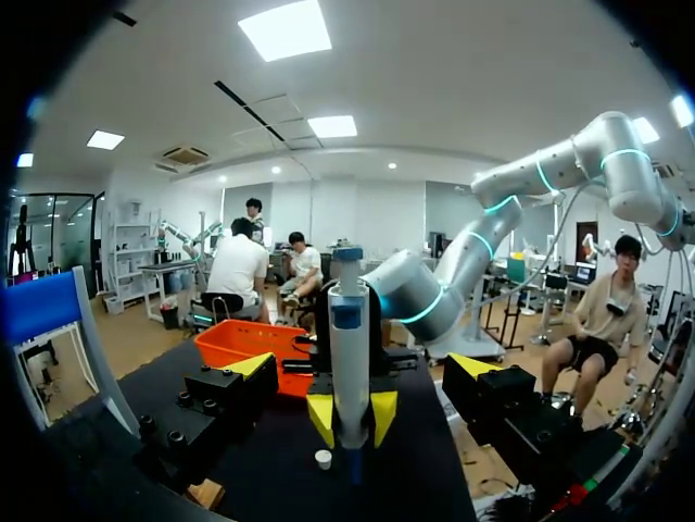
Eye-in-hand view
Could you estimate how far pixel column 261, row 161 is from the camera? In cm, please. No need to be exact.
approx. 359 cm
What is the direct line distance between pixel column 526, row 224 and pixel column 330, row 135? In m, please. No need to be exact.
approx. 5.15 m
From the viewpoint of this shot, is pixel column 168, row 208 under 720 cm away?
yes
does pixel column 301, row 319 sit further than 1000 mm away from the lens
yes
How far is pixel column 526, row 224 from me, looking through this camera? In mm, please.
approx. 4747 mm
